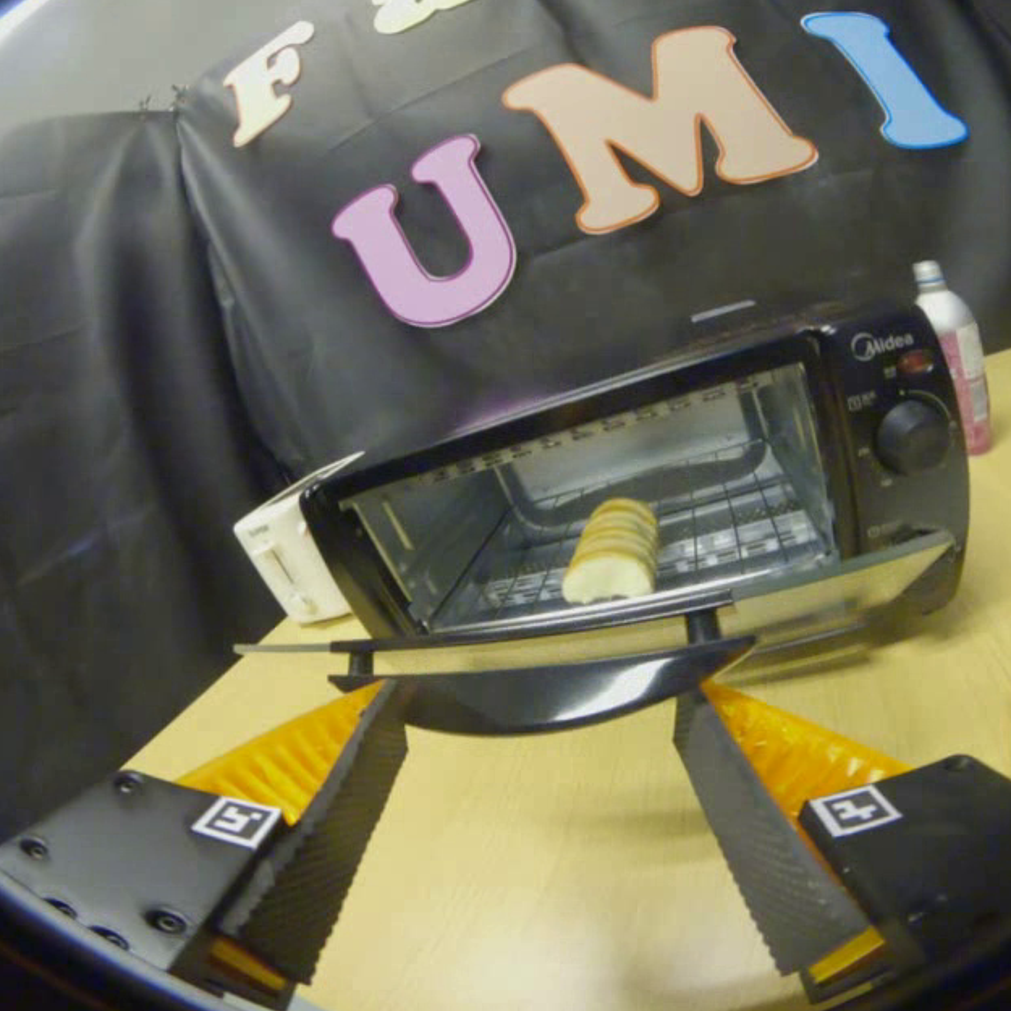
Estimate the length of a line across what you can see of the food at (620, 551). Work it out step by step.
Actual size: about 4.6 cm
Opposite edges: (575, 551), (657, 551)
Size in pixels = 657 - 575 = 82 px
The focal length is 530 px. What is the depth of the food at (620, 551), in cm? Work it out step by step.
Depth = focal length * actual size / size in pixels = 530 * 4.6 / 82 = 29.7 cm
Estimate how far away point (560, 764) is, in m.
0.269
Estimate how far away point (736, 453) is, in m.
0.435
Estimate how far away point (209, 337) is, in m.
0.833
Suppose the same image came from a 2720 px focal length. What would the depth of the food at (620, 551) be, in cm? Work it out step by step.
Depth = focal length * actual size / size in pixels = 2720 * 4.6 / 82 = 152.6 cm
